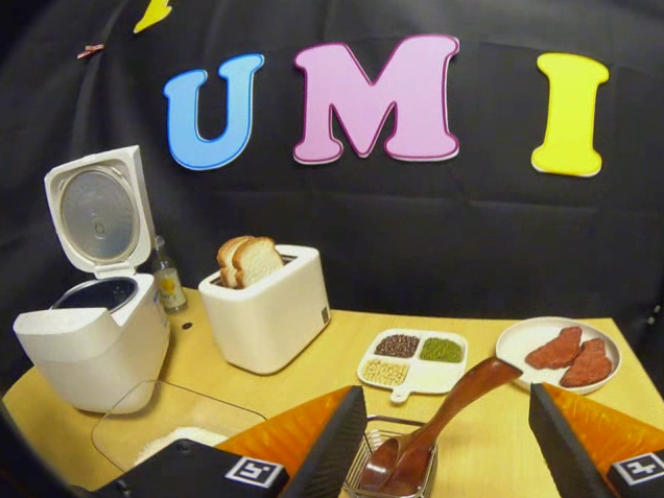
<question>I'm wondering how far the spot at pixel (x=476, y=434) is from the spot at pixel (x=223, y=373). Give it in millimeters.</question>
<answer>Approximately 416 millimeters.</answer>
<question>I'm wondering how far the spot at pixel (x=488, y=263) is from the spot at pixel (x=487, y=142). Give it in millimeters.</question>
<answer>Approximately 286 millimeters.</answer>
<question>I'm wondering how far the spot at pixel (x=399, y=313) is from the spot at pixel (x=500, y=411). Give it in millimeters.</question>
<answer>Approximately 421 millimeters.</answer>
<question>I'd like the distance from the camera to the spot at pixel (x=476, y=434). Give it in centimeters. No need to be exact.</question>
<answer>Somewhere near 31 centimeters.</answer>
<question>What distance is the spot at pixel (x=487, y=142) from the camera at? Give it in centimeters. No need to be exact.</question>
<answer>57 centimeters or so.</answer>
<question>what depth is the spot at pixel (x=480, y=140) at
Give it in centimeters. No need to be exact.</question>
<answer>It's about 57 centimeters away.</answer>
